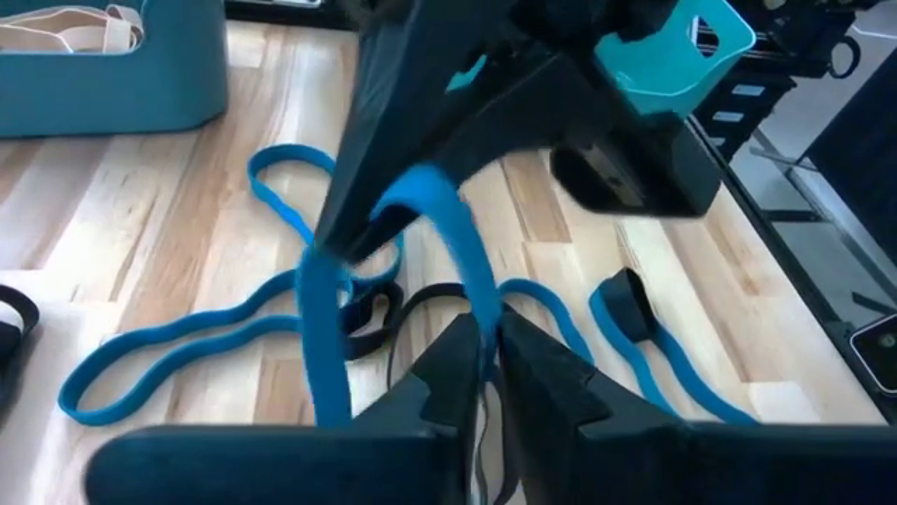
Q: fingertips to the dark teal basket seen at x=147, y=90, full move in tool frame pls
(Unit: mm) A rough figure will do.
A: Left by 228 millimetres, up by 57 millimetres, forward by 244 millimetres.
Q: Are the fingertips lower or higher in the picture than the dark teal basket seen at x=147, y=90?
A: Lower.
